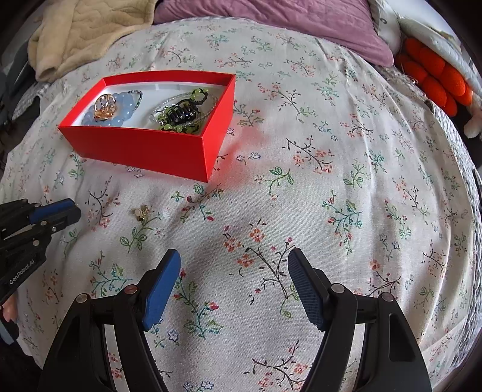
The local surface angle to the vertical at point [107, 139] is 3°.
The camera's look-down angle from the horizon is 64°.
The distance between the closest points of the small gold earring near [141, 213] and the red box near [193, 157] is 1.2 in.
